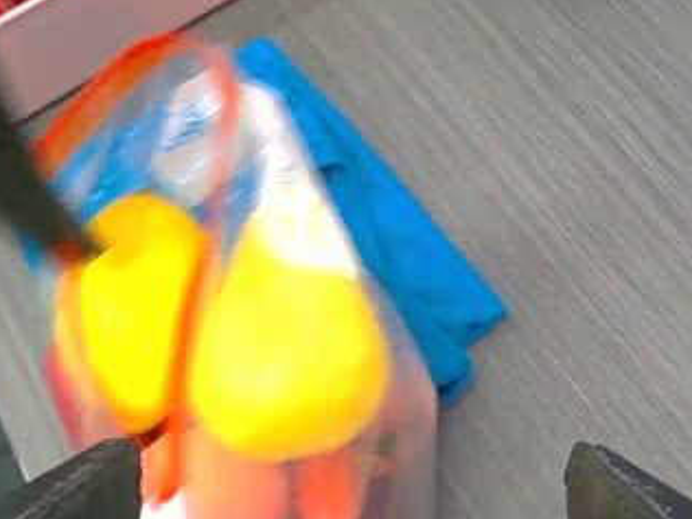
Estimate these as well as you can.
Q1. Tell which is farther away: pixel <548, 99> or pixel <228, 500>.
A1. Pixel <548, 99>

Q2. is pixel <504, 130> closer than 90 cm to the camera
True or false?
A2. True

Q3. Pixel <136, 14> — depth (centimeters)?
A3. 56.0 cm

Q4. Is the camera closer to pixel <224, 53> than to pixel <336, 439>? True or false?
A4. False

